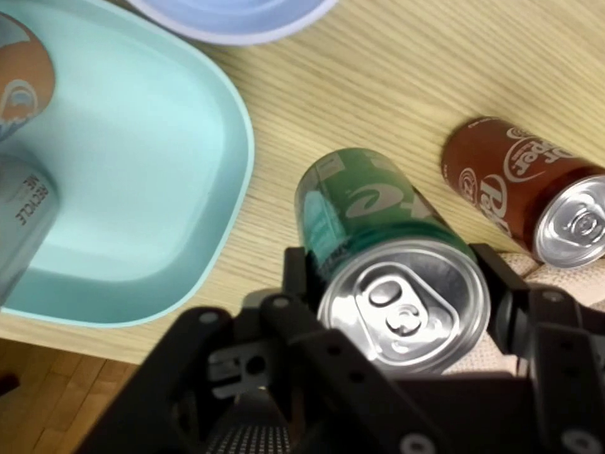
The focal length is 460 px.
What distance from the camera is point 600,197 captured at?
22.7cm

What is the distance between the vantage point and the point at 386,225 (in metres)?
0.141

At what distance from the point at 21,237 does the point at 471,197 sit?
0.809ft

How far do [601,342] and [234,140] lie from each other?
0.208 meters

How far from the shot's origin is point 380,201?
154mm

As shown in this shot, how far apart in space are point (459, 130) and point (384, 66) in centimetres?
6.7

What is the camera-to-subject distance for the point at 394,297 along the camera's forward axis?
5.46 inches

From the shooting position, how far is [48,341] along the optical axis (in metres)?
0.331

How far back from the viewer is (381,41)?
0.272 metres

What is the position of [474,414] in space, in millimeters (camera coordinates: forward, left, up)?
(88, -33, -36)

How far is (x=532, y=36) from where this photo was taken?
289 mm

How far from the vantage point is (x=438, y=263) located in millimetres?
136

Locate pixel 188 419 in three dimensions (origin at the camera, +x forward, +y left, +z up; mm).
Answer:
(93, 23, -39)

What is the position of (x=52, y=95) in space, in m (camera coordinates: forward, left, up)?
(0.251, 0.136, 0.071)

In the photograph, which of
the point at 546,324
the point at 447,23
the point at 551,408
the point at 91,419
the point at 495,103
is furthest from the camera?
the point at 91,419

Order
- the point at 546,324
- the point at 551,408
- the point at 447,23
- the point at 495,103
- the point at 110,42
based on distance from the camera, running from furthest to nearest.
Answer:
the point at 495,103
the point at 447,23
the point at 110,42
the point at 546,324
the point at 551,408

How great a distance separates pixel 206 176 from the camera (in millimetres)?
292

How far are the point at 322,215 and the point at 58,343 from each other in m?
0.263

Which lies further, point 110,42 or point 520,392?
point 110,42

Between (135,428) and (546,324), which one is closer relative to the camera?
(135,428)

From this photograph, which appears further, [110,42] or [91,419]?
[91,419]

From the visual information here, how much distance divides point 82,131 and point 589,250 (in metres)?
0.284

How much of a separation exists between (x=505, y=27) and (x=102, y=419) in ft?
0.980
